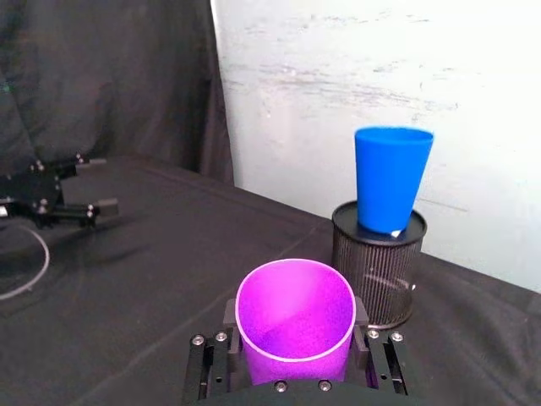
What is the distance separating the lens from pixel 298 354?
0.586 ft

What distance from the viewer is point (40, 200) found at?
0.332 m

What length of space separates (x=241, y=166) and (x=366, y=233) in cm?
78.8

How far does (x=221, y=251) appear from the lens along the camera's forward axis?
1.447 feet

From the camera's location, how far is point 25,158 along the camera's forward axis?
729 millimetres

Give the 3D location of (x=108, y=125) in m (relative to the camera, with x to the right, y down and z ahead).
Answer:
(-0.391, -0.189, 0.802)

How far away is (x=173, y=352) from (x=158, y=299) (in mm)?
77

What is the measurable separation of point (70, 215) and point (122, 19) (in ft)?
2.004

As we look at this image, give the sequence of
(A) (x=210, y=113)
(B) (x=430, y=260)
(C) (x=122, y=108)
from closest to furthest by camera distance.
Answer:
(B) (x=430, y=260), (C) (x=122, y=108), (A) (x=210, y=113)

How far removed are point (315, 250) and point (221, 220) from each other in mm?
161

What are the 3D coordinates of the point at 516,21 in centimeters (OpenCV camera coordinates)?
(36.2, -26.7, 48.4)

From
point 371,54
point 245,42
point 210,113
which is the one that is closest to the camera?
point 371,54

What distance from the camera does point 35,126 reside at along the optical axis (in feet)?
2.359

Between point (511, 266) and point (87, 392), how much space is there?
2.222ft

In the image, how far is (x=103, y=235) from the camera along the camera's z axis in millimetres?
484

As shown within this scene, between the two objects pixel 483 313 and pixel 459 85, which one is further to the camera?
pixel 459 85

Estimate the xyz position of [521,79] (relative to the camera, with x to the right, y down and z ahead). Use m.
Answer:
(0.383, -0.188, 0.501)

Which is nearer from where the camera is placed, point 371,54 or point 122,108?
point 371,54

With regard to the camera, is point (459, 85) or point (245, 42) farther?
point (245, 42)

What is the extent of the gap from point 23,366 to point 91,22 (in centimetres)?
71.6

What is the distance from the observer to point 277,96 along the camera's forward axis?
33.46 inches

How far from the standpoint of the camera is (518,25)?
48.4 cm

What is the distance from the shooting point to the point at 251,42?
850mm
